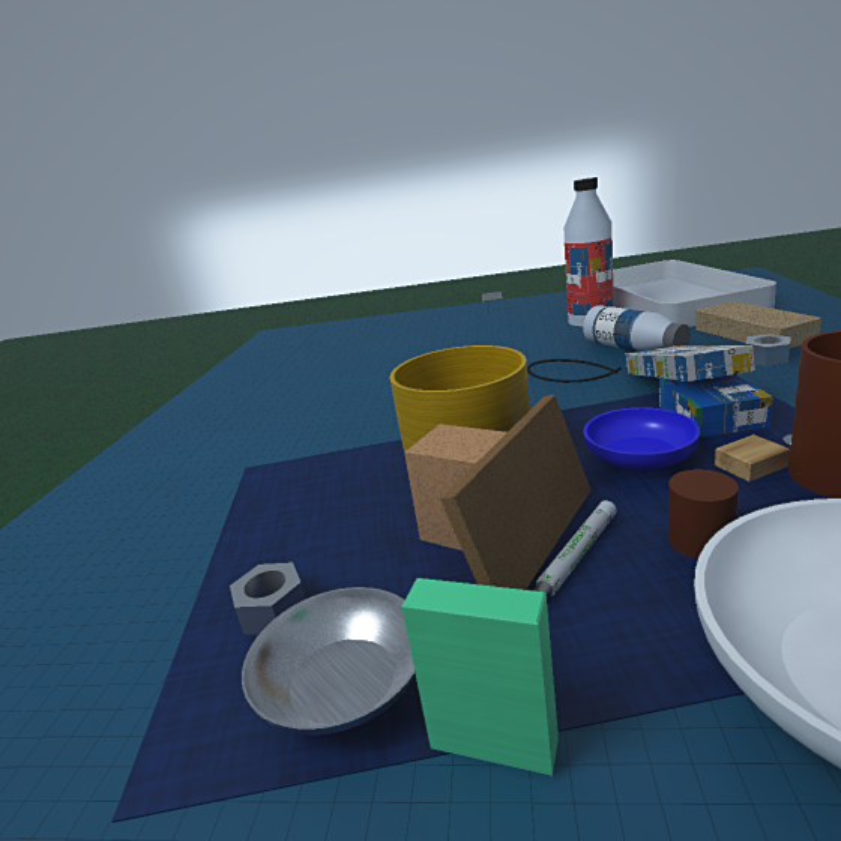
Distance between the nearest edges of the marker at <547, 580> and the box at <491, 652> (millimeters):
63 millimetres
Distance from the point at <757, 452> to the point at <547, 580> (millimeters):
195 millimetres
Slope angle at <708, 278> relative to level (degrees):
89 degrees
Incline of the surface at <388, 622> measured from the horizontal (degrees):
43 degrees
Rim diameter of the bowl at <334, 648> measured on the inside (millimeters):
86 millimetres
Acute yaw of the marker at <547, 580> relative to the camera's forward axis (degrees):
42 degrees
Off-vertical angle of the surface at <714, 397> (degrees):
89 degrees
